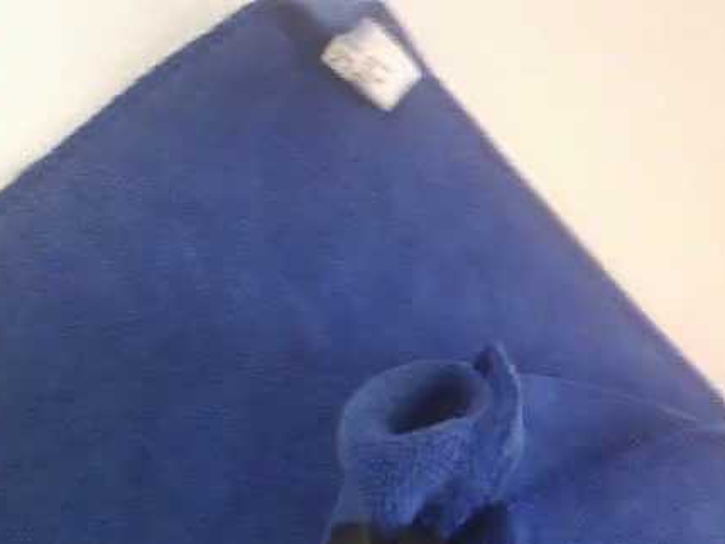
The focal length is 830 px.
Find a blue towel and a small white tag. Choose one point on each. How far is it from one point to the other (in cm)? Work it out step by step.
Blue towel: at (98, 392), depth ≈ 24.2 cm
Small white tag: at (364, 54), depth ≈ 25.5 cm
Offset in the image plane ≈ 12.8 cm
Depth offset = 25.5 - 24.2 = 1.3 cm
Total distance = √(offset in the image plane² + depth offset²) = √(12.8² + 1.3²) = 12.9 cm
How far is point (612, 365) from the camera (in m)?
0.26
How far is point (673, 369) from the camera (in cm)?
25.9
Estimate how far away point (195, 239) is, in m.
0.25
